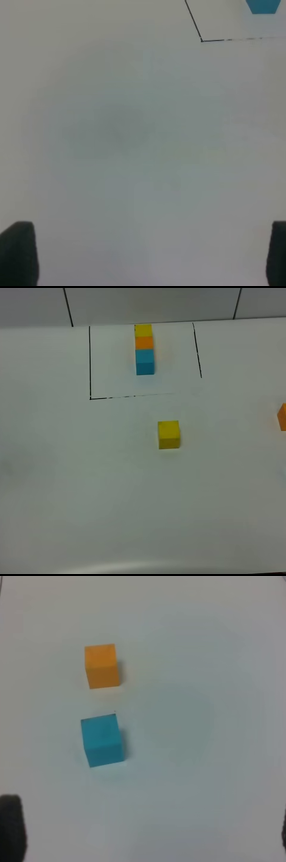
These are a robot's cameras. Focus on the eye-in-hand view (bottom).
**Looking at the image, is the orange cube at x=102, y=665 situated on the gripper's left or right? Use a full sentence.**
With the gripper as reference, the orange cube at x=102, y=665 sits to the left.

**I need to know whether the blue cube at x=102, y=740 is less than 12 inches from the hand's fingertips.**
Yes.

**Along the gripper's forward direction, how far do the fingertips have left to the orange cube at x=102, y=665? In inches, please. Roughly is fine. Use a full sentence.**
Along where the gripper points, the separation between its tips and the orange cube at x=102, y=665 is 12 inches.

